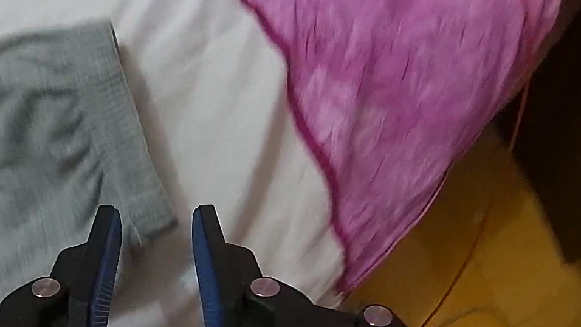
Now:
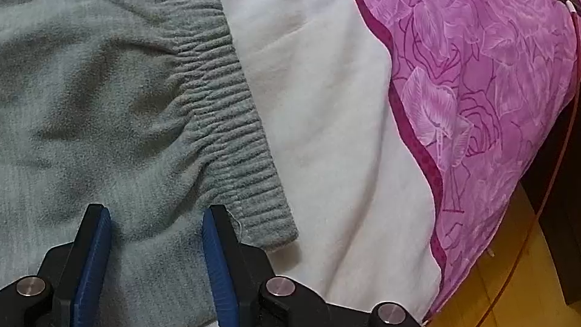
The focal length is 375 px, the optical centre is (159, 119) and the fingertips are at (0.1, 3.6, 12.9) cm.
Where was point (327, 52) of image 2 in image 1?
[226, 69]
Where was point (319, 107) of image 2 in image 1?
[217, 118]
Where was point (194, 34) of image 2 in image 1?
[92, 76]
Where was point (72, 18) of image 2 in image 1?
[4, 78]
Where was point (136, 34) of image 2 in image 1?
[46, 84]
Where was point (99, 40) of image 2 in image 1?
[21, 93]
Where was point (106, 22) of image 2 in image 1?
[26, 78]
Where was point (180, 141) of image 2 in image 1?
[85, 160]
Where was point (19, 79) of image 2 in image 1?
out of view
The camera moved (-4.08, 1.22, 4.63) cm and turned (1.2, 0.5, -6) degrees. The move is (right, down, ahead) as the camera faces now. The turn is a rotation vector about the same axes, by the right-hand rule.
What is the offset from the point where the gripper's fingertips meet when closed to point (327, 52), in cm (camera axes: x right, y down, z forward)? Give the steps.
Same point in image 1: (226, 69)
Lens distortion: too large to triangulate
Depth by eye ≈ 16.1 cm
Right of the camera ≈ 7.9 cm
Down from the camera ≈ -3.1 cm
From the fingertips = (right, down, depth) - fingertips = (7.9, -3.1, 16.1) - (0.1, 3.6, 12.9) = (7.8, -6.7, 3.2) cm
If I closed now, would that point be between the fingertips? no
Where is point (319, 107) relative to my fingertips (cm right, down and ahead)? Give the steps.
Same point in image 1: (217, 118)
Lens distortion: too large to triangulate
Depth by eye ≈ 14.7 cm
Right of the camera ≈ 6.7 cm
Down from the camera ≈ -0.5 cm
From the fingertips = (right, down, depth) - fingertips = (6.7, -0.5, 14.7) - (0.1, 3.6, 12.9) = (6.6, -4.1, 1.8) cm
If I closed now, would that point be between the fingertips? no
